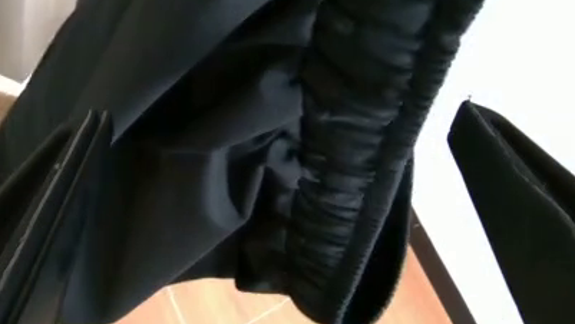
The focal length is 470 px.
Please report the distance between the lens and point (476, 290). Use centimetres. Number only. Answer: 149.2
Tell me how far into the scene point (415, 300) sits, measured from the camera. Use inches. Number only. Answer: 60.5
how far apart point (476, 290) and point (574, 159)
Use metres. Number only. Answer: 0.522
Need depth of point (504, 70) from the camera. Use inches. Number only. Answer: 48.6
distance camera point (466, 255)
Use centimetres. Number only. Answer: 148.1
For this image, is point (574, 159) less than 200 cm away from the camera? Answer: yep
